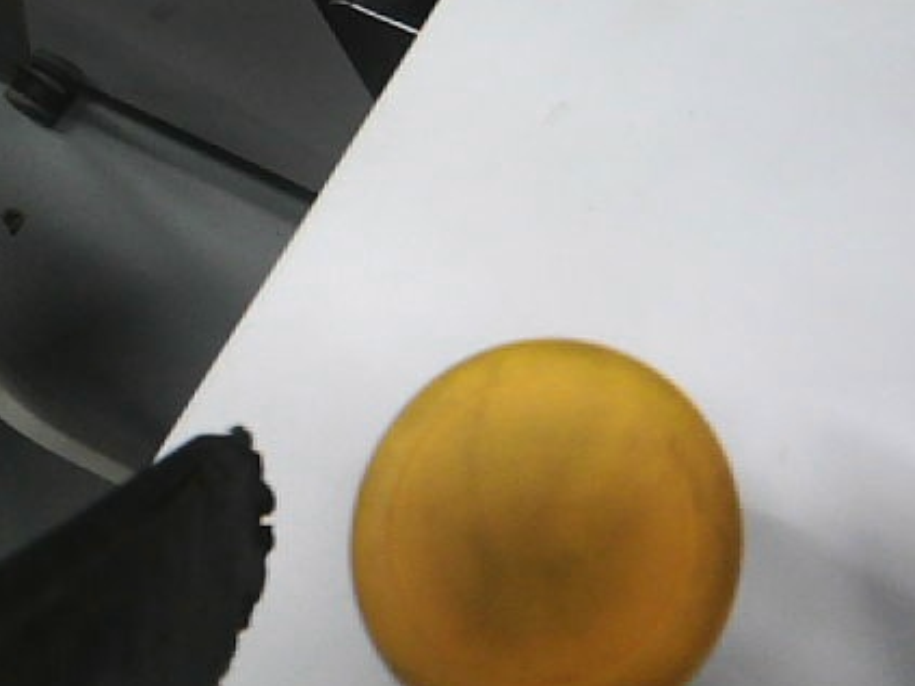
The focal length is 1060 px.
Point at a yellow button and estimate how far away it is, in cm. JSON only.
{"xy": [546, 537], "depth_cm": 10.0}
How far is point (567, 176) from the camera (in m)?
0.195
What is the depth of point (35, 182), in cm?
102.7
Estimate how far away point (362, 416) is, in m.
0.182
